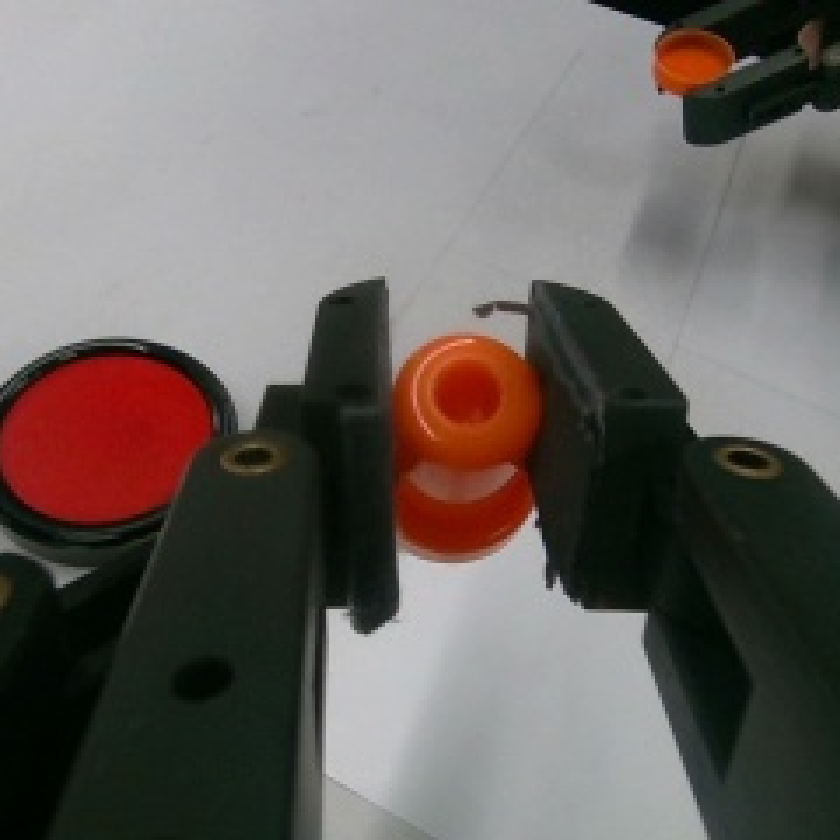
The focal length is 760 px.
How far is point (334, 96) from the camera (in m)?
0.343
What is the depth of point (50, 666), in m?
0.061
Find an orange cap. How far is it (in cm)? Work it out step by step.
Position in the image: (691, 50)
Edge pixels: (656, 61), (733, 61)
Size in pixels = 733 − 656 = 77 px
True size ≈ 2.6 cm
Distance = focal length × true size ÷ size in pixels = 760 × 2.6 ÷ 77 = 25.7 cm
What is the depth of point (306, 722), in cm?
5.3
